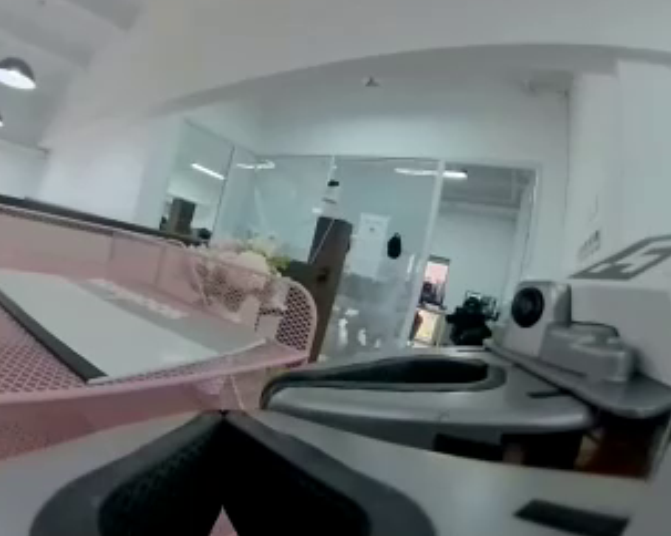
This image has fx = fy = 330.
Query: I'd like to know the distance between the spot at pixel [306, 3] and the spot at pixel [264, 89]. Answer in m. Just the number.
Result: 0.7
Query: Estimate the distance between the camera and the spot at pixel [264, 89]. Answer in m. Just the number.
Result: 2.2
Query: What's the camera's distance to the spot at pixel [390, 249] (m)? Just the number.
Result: 3.5
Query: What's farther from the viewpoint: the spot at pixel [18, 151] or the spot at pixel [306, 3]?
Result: spot at pixel [18, 151]
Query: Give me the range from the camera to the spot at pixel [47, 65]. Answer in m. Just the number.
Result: 3.2
